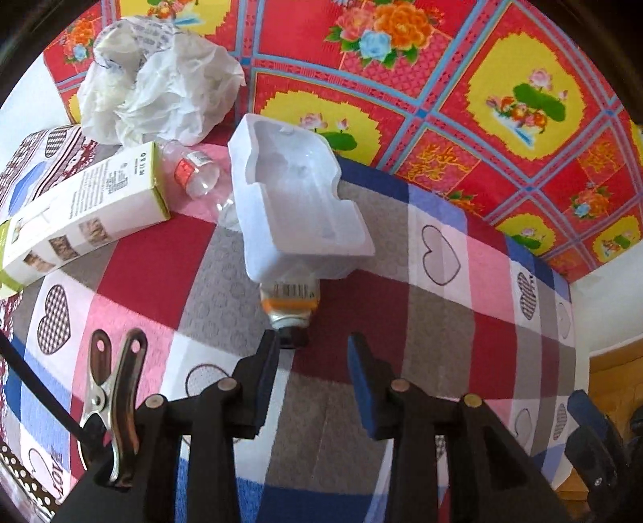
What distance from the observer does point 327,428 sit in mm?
132

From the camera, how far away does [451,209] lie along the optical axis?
0.735 feet

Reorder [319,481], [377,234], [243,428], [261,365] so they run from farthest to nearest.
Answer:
[377,234], [319,481], [261,365], [243,428]

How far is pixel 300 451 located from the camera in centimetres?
12.4

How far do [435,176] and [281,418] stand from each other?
0.818 ft

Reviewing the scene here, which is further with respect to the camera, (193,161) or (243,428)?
(193,161)

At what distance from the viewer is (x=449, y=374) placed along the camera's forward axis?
6.33 inches

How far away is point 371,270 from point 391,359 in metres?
0.066

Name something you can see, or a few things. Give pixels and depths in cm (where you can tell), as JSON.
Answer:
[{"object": "small tube", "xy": [290, 308], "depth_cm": 14.2}, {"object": "long box", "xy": [84, 217]}, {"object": "clear bottle", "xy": [197, 173]}, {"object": "crumpled white bag", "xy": [161, 85]}, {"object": "white plastic tray", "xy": [297, 201], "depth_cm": 15.9}]

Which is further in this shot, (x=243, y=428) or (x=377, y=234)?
(x=377, y=234)

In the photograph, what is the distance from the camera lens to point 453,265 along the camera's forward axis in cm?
19.9

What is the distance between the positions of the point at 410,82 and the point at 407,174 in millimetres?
101

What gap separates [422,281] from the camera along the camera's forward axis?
0.184m

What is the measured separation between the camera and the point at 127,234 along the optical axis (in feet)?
0.479

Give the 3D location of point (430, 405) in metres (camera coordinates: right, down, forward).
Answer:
(0.039, 0.043, 0.067)

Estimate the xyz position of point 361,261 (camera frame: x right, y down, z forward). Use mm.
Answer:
(31, -8, 153)

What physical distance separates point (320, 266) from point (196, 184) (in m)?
0.107

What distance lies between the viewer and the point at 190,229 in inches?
6.33
